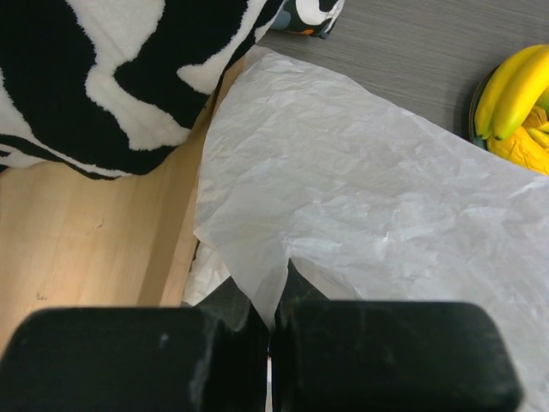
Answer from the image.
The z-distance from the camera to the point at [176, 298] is 323 mm.
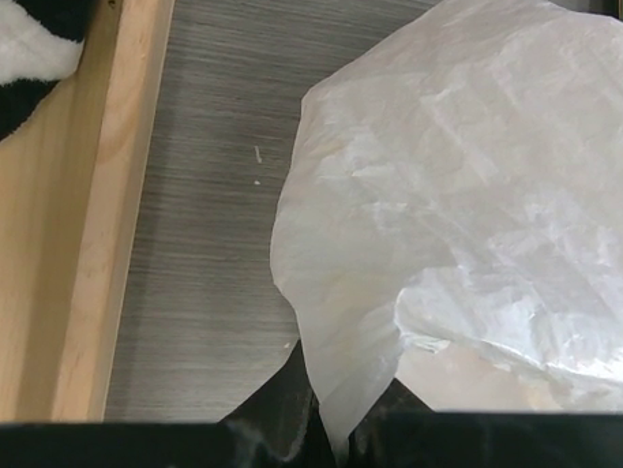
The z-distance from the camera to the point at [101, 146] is 269 mm.
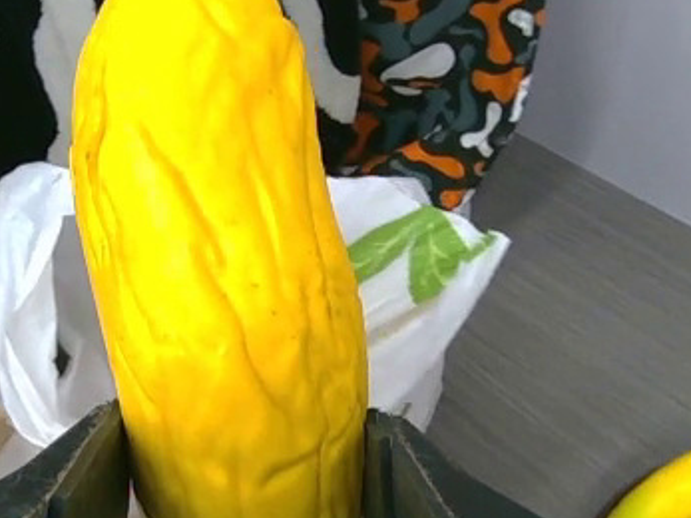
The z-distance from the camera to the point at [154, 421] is 123 mm.
